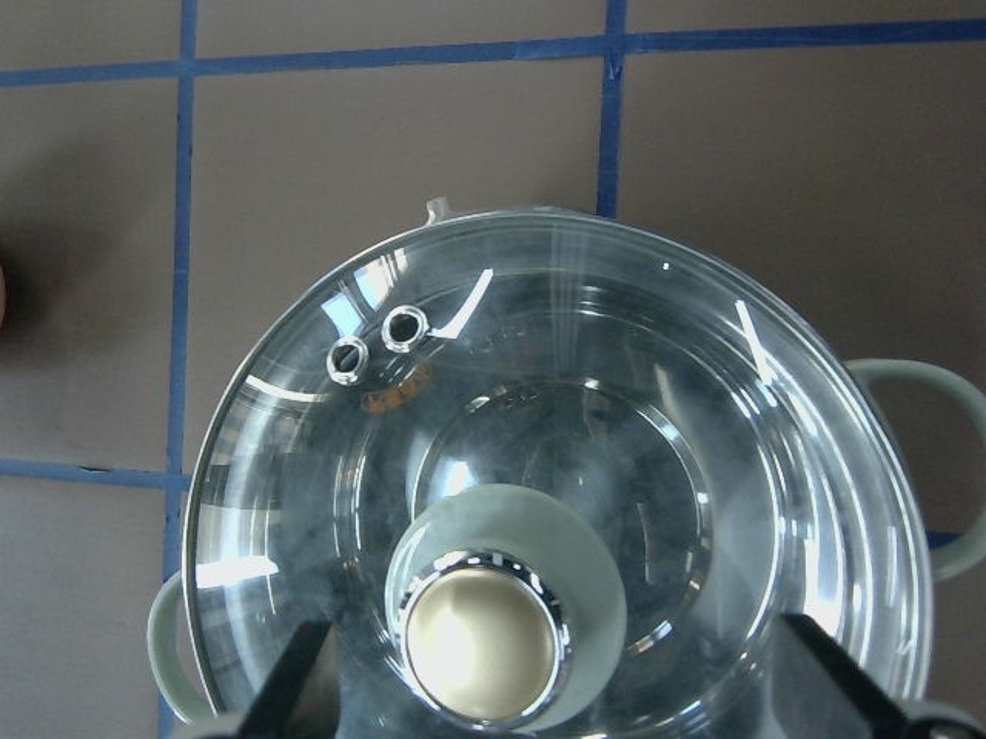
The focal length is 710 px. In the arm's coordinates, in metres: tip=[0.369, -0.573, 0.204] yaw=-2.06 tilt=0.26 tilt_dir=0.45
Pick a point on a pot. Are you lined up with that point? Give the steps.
Pot: pixel (539, 430)
Where the gripper would land: (556, 620)
Offset right in the image ~ -0.025 m
Offset up in the image ~ 0.041 m
Image right, in the arm's axes = (cos(yaw), sin(yaw)) = (cos(-2.06), sin(-2.06)) = (-0.470, -0.883)
Image up, in the arm's axes = (-sin(yaw), cos(yaw)) = (0.883, -0.470)
Move = offset right * image right + offset up * image up = -0.025 * (-0.470, -0.883) + 0.041 * (0.883, -0.470) = (0.048, 0.003) m
New position = tip + move = (0.369, -0.573) + (0.048, 0.003) = (0.417, -0.570) m
Distance to move = sqrt(0.048**2 + 0.003**2) = 0.048 m
Lined up (within 0.02 m)? 0.048 >= 0.02, so no
